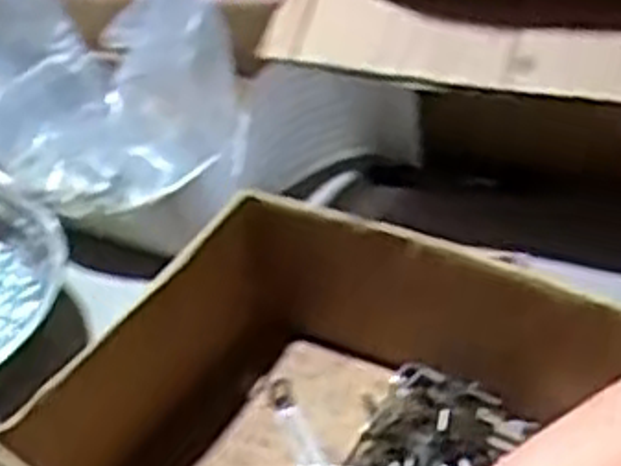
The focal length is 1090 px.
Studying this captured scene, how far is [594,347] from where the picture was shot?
619 millimetres

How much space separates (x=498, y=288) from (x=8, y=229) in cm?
37.8

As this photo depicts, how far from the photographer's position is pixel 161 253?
0.855 meters

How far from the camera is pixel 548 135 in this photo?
0.810 metres

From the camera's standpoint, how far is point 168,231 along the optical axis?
2.780ft

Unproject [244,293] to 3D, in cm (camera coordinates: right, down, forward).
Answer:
(-4.4, 4.0, 72.0)

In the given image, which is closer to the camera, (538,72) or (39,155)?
(538,72)

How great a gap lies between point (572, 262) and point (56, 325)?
379 millimetres

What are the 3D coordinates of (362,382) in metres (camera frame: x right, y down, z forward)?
(0.033, 0.097, 0.711)

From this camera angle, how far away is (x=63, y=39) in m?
0.842

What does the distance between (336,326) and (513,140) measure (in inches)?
8.67

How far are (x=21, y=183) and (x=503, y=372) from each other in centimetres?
41.9

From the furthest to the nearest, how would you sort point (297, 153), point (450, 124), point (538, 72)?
point (297, 153), point (450, 124), point (538, 72)

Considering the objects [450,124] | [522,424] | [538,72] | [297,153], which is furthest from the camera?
[297,153]

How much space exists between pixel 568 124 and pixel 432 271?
20.2cm

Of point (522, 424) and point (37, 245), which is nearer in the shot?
point (522, 424)

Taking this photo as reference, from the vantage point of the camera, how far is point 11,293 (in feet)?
2.604

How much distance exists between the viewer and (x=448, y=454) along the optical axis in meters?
0.657

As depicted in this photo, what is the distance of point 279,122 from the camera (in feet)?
3.032

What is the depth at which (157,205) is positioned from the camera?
0.838 m

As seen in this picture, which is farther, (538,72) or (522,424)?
(538,72)

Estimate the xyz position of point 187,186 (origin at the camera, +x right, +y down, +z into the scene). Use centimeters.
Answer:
(-9.5, -3.5, 83.6)

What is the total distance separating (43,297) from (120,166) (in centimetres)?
13.0
